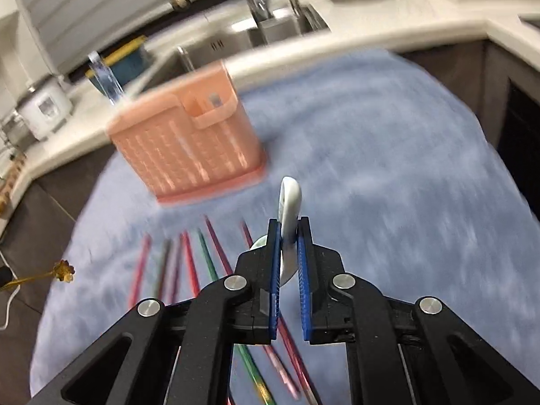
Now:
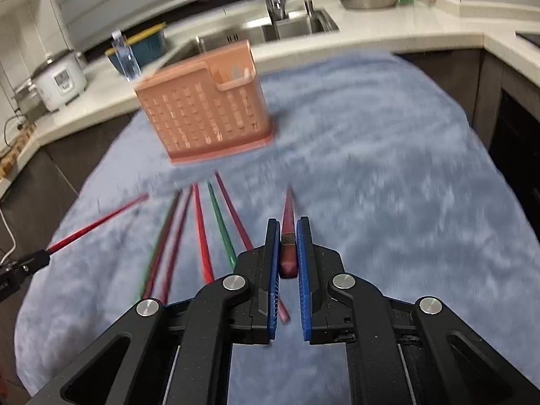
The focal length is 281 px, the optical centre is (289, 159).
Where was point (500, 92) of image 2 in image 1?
[507, 85]
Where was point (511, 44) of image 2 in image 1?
[516, 31]
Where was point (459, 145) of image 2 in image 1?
[478, 171]
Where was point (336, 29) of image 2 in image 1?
[325, 28]
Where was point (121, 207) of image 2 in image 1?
[113, 258]
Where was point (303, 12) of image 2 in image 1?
[289, 10]
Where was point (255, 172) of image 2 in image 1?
[249, 219]
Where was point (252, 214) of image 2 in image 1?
hidden
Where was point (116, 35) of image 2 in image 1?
[93, 57]
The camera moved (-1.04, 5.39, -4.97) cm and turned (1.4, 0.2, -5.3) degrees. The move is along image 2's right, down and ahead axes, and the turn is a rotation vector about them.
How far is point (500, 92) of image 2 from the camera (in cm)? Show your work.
In image 1: (507, 85)
Lens distortion: too large to triangulate
Depth by eye ≈ 55.8 cm
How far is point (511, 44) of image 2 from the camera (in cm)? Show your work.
In image 1: (516, 31)
Lens distortion: too large to triangulate
Depth by eye ≈ 46.0 cm
